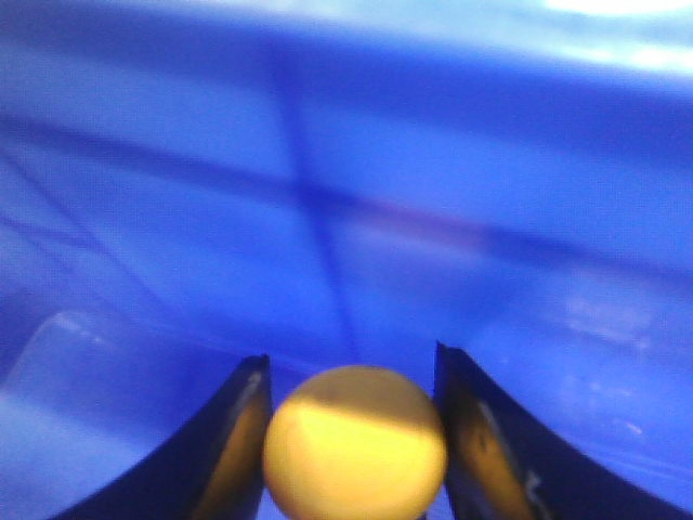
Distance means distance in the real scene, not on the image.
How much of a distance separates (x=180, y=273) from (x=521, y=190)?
93mm

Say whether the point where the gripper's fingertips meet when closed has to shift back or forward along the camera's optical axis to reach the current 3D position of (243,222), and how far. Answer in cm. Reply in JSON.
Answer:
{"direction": "back", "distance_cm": 2.1}

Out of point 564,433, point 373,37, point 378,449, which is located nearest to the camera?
point 373,37

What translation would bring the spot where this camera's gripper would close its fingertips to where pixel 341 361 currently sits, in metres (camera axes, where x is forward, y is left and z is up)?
(0.046, 0.003, -0.003)

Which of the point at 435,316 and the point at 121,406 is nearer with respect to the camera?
the point at 435,316

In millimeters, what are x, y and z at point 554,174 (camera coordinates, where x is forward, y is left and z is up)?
(60, -24, 8)

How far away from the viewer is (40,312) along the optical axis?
0.20m

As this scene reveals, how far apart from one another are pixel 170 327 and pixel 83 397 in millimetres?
42

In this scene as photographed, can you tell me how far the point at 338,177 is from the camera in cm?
7.3

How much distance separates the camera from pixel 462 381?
0.10 meters

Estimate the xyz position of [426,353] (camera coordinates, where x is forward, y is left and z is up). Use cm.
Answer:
(13.2, -2.1, -2.6)

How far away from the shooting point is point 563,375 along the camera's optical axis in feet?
0.38

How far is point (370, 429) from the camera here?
10.5cm

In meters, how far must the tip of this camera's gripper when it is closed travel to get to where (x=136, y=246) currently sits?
0.06

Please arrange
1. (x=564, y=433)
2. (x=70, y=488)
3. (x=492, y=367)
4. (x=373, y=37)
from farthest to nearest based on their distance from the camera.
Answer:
(x=70, y=488) → (x=564, y=433) → (x=492, y=367) → (x=373, y=37)

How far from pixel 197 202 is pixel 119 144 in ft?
0.05

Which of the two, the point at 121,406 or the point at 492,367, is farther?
the point at 121,406

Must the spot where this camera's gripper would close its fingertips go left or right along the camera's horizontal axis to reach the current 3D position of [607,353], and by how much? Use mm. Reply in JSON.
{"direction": "right", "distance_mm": 46}

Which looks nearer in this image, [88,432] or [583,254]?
[583,254]

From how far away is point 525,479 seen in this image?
0.223ft

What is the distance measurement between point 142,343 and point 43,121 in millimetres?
134

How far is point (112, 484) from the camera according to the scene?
0.230ft

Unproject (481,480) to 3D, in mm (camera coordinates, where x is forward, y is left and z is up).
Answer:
(87, -22, -37)

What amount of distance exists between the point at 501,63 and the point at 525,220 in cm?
2.6

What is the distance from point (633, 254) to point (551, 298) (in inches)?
0.76

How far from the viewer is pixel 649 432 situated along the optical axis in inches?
5.40

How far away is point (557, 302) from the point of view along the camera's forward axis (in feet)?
0.29
